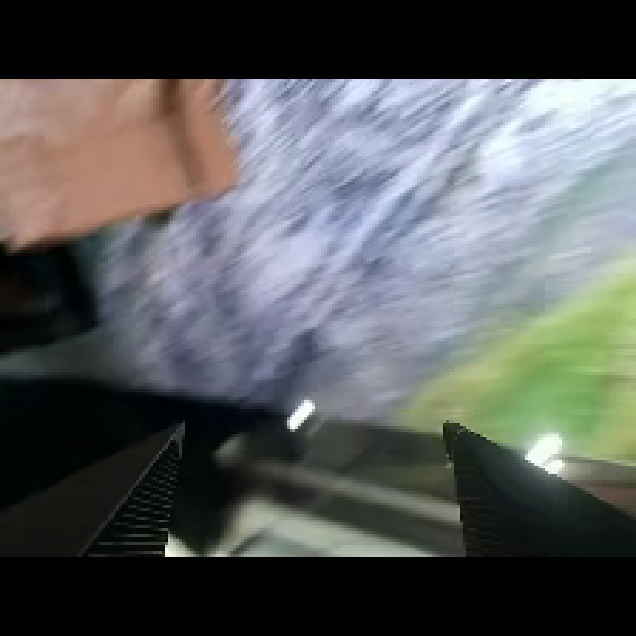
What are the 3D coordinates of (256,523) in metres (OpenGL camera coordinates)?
(-0.026, -0.130, -0.455)

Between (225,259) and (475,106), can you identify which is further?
(225,259)

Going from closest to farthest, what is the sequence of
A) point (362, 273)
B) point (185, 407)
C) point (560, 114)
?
point (560, 114)
point (362, 273)
point (185, 407)

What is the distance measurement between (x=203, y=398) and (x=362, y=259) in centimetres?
18.4

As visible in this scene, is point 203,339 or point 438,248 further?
point 203,339

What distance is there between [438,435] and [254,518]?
0.601ft

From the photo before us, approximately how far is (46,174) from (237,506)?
246 millimetres

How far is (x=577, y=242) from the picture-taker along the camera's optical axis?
243 millimetres

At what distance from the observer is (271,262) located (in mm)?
364

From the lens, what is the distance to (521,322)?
269mm

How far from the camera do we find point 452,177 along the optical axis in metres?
0.271

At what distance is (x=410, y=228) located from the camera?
29.3 cm

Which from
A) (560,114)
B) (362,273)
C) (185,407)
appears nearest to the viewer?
(560,114)

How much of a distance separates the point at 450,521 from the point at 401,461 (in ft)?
0.118

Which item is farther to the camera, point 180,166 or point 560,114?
point 180,166

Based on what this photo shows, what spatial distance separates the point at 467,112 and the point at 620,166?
0.198 ft

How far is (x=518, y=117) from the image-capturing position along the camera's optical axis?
0.802 ft

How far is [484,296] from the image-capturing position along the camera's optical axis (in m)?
0.277

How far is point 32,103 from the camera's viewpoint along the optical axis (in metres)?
0.354

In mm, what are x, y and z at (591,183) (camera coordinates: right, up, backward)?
(101, 50, -233)

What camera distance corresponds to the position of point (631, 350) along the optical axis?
0.794 feet

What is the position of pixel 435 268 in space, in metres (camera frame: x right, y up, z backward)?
(0.059, 0.026, -0.290)

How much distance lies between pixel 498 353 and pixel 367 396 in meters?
0.082
